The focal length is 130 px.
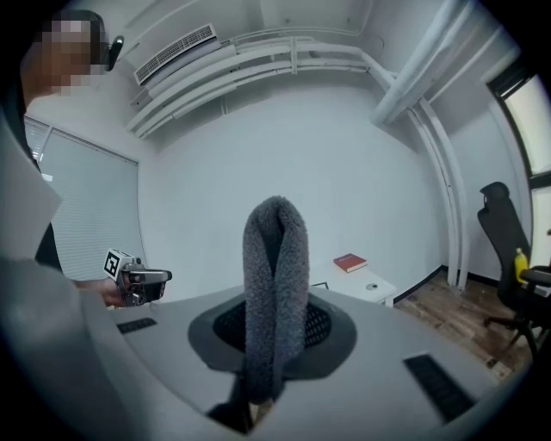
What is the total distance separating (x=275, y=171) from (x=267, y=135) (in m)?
0.42

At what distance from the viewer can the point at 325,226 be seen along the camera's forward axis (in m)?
1.09

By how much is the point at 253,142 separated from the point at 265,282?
1400mm

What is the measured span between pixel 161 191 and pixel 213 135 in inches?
36.65

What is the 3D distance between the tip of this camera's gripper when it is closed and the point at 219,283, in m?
1.33

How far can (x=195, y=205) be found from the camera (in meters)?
1.22

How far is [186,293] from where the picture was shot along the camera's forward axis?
1.18m

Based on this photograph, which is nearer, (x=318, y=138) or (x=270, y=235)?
(x=270, y=235)

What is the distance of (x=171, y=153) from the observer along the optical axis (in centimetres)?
128.9

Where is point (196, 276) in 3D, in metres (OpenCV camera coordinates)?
(-0.832, 0.607, 1.182)

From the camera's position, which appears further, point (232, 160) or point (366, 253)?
point (232, 160)

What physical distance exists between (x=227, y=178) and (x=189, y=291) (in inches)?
51.04

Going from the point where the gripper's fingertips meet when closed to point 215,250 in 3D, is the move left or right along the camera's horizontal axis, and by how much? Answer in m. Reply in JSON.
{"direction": "left", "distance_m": 0.570}

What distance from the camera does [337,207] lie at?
1091 mm

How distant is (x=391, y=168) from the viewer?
3.421 ft

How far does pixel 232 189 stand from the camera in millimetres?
1185

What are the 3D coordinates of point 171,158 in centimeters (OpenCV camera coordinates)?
(-130.0, -75.8, 128.3)

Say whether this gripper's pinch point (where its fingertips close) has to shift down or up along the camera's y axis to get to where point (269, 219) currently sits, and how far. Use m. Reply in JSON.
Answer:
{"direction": "up", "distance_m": 0.053}

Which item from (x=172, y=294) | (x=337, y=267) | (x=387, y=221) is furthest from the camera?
(x=172, y=294)

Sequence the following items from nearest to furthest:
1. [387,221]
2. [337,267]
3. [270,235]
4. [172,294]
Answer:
1. [270,235]
2. [337,267]
3. [387,221]
4. [172,294]

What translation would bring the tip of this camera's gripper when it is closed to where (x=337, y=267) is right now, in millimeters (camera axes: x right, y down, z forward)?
(492, 334, 831)

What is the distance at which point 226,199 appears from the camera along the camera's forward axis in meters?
1.19

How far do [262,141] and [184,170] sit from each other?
93.0 cm

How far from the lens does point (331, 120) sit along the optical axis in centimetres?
112.6

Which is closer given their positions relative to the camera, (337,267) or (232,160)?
(337,267)

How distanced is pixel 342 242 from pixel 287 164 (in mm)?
872

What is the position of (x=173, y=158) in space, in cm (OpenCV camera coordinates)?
(-126.4, -73.8, 128.0)
